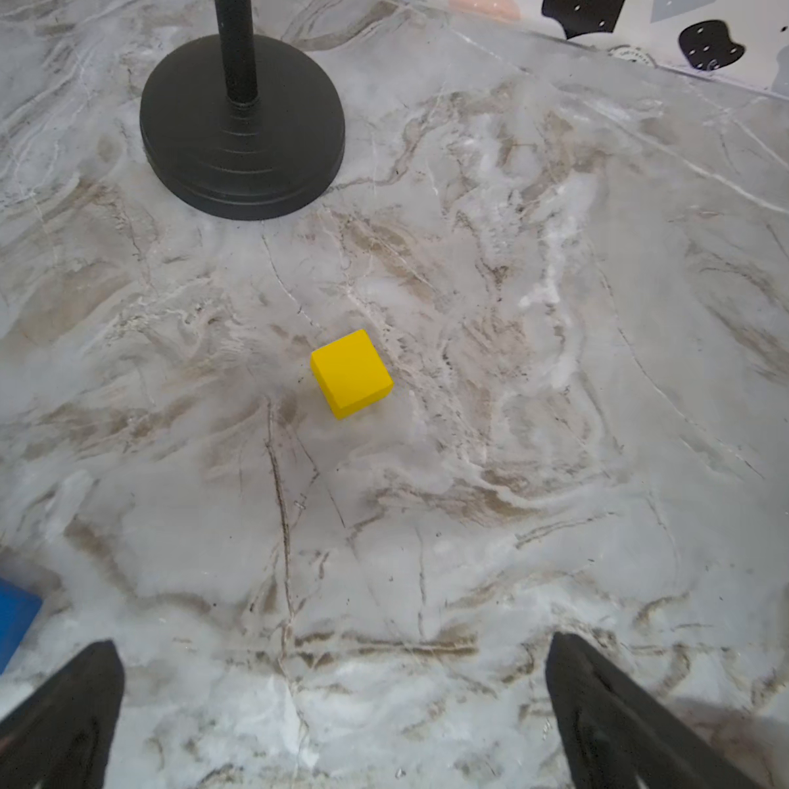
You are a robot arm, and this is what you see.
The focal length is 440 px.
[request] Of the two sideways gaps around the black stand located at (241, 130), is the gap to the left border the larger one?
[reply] no
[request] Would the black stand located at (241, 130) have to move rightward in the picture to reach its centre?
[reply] yes
